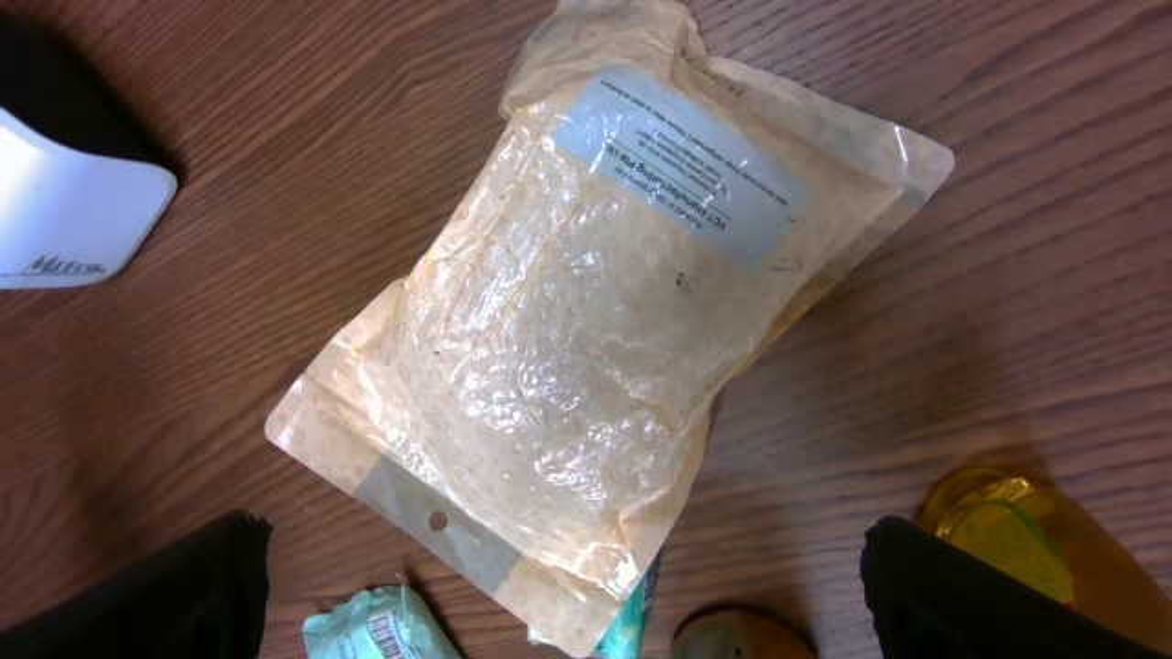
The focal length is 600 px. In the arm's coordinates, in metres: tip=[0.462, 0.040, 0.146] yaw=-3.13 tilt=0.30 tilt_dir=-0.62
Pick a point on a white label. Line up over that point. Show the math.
White label: pixel (649, 140)
Where the gripper would land: (663, 351)
Offset right in the image ≈ -0.006 m
Offset up in the image ≈ 0.068 m
Image right, in the arm's axes = (cos(yaw), sin(yaw)) = (cos(-3.13), sin(-3.13)) = (-1.000, -0.012)
Image up, in the arm's axes = (-sin(yaw), cos(yaw)) = (0.012, -1.000)
Move = offset right × image right + offset up × image up = -0.006 × (-1.000, -0.012) + 0.068 × (0.012, -1.000) = (0.007, -0.068) m
Goal = tip + move = (0.462, 0.040) + (0.007, -0.068) = (0.469, -0.028) m
Length of the move = √(0.007² + (-0.068)²) = 0.068 m
Lined up before the move (within 0.02 m)? 0.068 ≥ 0.02, so no
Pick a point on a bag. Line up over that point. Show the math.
Bag: pixel (689, 191)
Where the gripper would land: (663, 351)
Offset right in the image ≈ 0.006 m
Offset up in the image ≈ 0.053 m
Image right, in the arm's axes = (cos(yaw), sin(yaw)) = (cos(-3.13), sin(-3.13)) = (-1.000, -0.012)
Image up, in the arm's axes = (-sin(yaw), cos(yaw)) = (0.012, -1.000)
Move = offset right × image right + offset up × image up = 0.006 × (-1.000, -0.012) + 0.053 × (0.012, -1.000) = (-0.005, -0.053) m
Goal = tip + move = (0.462, 0.040) + (-0.005, -0.053) = (0.457, -0.013) m
Length of the move = √((-0.005)² + (-0.053)²) = 0.053 m
Lined up before the move (within 0.02 m)? 0.053 ≥ 0.02, so no
